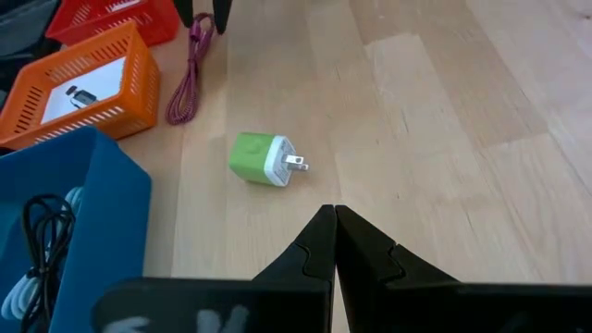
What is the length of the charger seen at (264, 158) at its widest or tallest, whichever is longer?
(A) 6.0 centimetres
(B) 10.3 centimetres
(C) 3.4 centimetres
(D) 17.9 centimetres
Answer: (A) 6.0 centimetres
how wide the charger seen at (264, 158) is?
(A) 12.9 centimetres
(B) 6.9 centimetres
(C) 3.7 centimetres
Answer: (C) 3.7 centimetres
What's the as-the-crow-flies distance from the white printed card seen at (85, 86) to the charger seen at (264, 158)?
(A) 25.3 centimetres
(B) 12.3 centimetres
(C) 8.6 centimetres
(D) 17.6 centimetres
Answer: (A) 25.3 centimetres
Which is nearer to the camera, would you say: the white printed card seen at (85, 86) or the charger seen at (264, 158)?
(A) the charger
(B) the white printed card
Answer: (A) the charger
